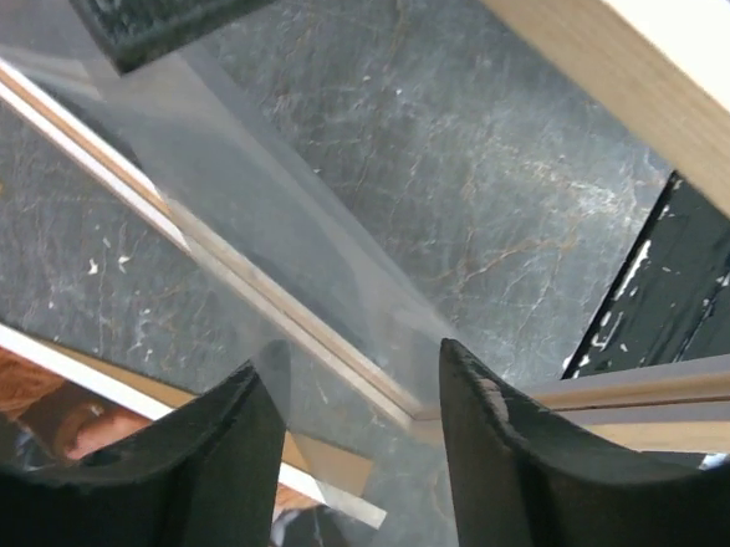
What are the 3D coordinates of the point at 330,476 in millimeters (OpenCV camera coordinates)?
(-27, 155, 408)

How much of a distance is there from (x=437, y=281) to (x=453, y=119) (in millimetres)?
113

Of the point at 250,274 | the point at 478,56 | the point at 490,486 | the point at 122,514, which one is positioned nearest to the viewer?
the point at 122,514

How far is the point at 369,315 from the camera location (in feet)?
1.287

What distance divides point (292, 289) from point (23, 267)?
0.687 feet

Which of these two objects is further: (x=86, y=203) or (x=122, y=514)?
(x=86, y=203)

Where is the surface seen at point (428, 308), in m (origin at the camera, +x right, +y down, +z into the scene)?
(0.046, 0.026, 0.390)

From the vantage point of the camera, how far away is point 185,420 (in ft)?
0.292

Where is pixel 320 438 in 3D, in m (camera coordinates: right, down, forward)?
(-0.034, 0.126, 0.408)

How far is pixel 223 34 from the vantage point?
14.79 inches

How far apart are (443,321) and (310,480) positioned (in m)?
0.160

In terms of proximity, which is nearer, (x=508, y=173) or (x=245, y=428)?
(x=245, y=428)

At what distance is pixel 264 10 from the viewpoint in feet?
1.222

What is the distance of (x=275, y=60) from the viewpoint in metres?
0.375

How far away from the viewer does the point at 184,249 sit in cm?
39.7

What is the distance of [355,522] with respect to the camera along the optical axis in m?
0.411

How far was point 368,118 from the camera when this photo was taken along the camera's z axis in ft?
1.232

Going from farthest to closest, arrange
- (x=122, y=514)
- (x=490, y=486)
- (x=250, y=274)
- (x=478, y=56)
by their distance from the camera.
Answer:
(x=250, y=274) > (x=478, y=56) > (x=490, y=486) > (x=122, y=514)

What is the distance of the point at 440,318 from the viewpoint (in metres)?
0.390

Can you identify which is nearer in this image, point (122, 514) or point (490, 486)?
point (122, 514)

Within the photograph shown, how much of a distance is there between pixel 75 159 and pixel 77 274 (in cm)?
8.5

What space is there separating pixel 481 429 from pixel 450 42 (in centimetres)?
33.2

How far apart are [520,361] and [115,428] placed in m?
0.315
